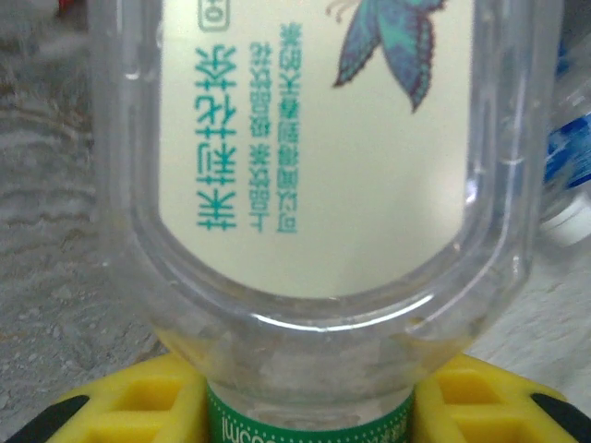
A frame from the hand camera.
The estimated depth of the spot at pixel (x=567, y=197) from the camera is 22 centimeters.
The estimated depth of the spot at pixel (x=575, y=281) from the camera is 25 centimeters.
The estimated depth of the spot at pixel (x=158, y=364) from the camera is 7 centimeters.
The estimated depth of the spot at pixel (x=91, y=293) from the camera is 20 centimeters.
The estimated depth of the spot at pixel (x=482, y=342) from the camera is 23 centimeters.
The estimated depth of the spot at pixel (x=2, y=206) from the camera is 21 centimeters.
